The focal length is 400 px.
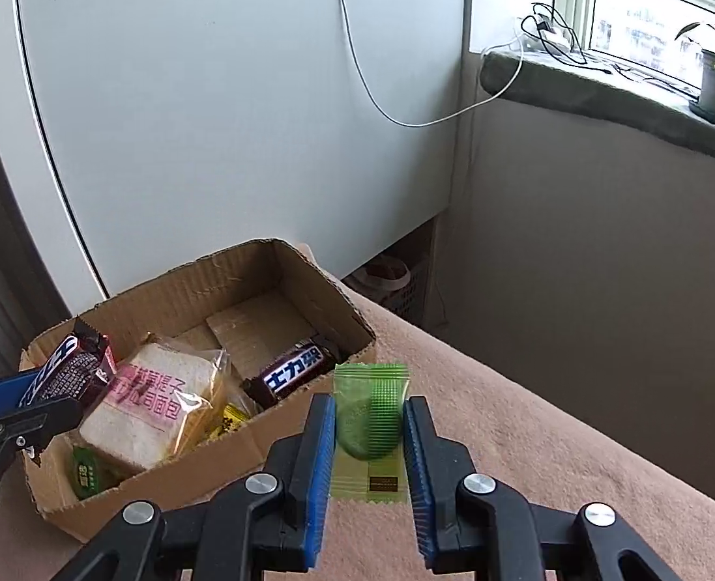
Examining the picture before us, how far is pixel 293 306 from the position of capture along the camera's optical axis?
0.369 meters

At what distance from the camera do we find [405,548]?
20.8 cm

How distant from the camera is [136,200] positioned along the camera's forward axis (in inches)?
12.42

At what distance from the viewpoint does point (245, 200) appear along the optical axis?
41.5 cm

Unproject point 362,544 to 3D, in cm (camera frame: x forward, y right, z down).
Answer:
(21.1, 0.2, 15.5)

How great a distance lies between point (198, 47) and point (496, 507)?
380 mm

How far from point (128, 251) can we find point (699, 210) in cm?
72.7

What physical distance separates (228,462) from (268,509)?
180 millimetres

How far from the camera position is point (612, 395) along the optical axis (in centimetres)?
67.6

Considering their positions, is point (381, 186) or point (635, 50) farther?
point (635, 50)

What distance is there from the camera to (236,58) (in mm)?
323

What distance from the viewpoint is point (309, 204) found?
0.495m

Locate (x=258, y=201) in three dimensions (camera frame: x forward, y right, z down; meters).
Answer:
(0.431, -0.110, -0.099)

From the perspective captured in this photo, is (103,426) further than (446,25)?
No

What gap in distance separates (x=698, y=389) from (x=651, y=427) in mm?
147

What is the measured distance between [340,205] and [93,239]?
328 millimetres

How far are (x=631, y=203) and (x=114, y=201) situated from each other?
0.670 metres

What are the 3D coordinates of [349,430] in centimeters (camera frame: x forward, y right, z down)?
(11.7, -0.2, 4.2)

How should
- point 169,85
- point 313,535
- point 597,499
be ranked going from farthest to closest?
point 169,85
point 597,499
point 313,535

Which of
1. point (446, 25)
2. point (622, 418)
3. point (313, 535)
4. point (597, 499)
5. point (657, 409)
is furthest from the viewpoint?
point (622, 418)

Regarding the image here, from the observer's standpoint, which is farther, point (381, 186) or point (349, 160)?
point (381, 186)

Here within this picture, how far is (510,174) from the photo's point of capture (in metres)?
0.645

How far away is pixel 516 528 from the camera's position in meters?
0.060
